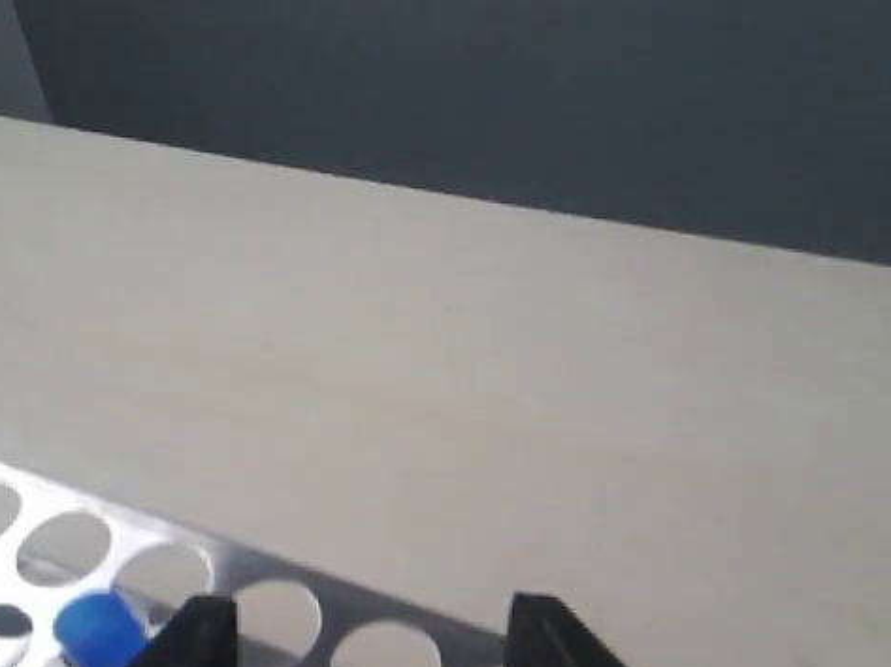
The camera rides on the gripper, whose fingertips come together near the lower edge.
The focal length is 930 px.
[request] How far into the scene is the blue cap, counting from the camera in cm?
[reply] 14.3 centimeters
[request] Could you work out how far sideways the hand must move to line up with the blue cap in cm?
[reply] Left by 4.2 centimeters
